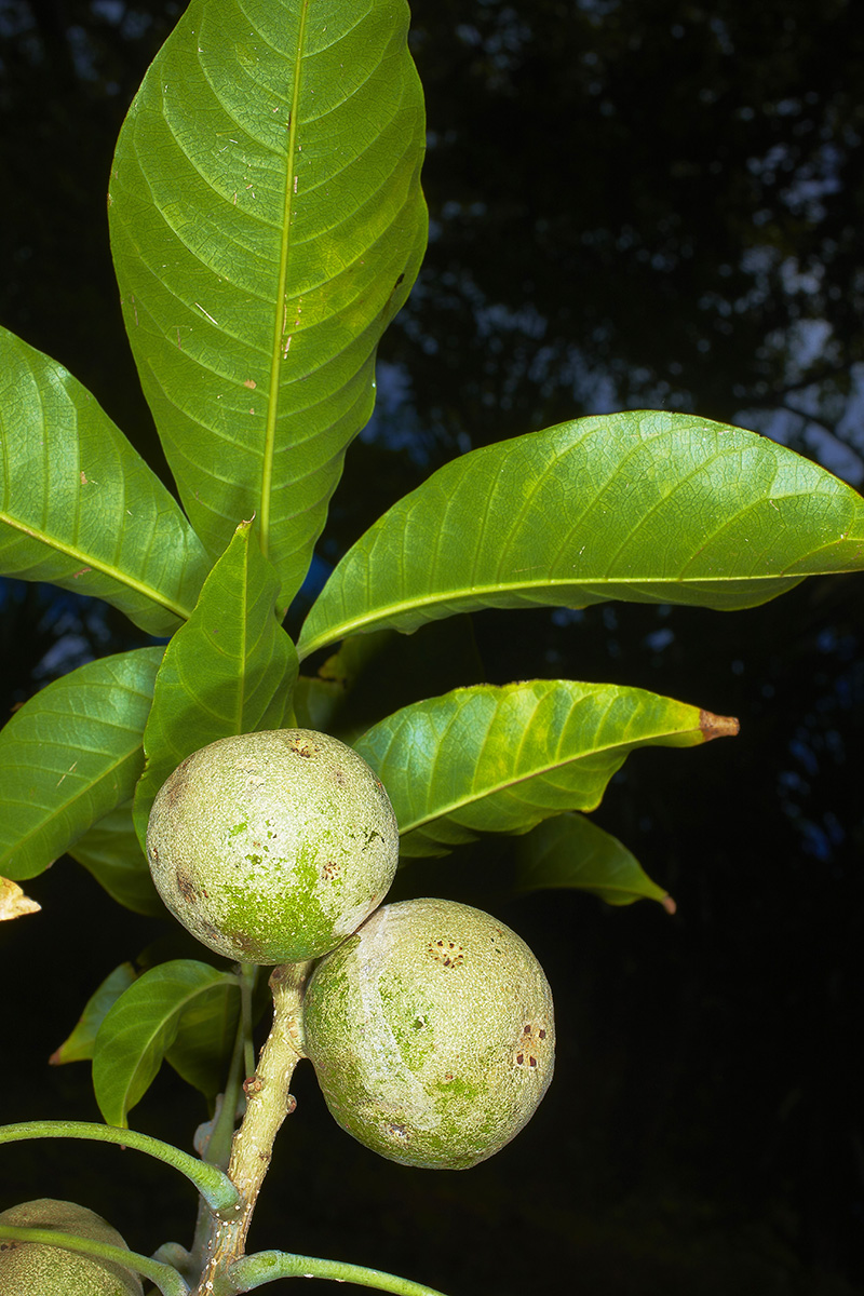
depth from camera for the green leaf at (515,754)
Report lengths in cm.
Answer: 32.7 centimeters.
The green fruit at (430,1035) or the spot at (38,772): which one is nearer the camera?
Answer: The green fruit at (430,1035).
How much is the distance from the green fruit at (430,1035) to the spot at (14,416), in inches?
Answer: 6.7 inches.
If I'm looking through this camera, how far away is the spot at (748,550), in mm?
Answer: 297 millimeters.
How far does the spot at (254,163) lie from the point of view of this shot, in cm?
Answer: 28.9 centimeters.
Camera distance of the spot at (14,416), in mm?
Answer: 299 millimeters.
